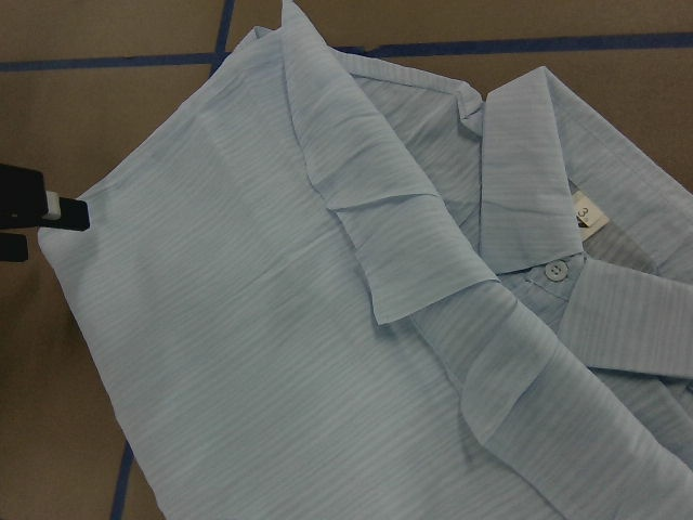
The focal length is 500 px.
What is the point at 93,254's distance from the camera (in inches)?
15.71

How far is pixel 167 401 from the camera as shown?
350 mm

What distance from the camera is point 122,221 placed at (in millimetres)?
398

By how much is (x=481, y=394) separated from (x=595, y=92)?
0.645 ft

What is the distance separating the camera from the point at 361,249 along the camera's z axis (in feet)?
1.063

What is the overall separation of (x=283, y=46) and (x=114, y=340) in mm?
255

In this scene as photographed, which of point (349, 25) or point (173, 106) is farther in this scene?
point (173, 106)

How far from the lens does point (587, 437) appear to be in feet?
0.825

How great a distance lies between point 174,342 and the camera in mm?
358

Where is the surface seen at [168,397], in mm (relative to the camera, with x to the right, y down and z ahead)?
(-126, 97, 351)

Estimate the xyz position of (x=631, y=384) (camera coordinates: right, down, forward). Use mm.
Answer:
(152, 67, 267)

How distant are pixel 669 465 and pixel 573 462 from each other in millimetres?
43

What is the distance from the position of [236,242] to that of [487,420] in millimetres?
206

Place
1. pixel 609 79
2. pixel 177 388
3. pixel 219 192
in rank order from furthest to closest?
1. pixel 219 192
2. pixel 177 388
3. pixel 609 79

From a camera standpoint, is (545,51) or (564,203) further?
(545,51)

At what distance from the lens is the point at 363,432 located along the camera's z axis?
30.7 centimetres

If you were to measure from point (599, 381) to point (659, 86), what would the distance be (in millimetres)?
180

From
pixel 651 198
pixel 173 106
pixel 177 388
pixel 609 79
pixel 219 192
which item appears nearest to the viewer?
pixel 651 198

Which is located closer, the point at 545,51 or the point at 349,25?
the point at 545,51

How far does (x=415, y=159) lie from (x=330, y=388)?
0.521 ft

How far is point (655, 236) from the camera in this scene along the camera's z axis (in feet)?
0.912

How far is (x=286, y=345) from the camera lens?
0.332 m

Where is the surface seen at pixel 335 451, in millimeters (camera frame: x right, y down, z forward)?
(-8, 119, 310)
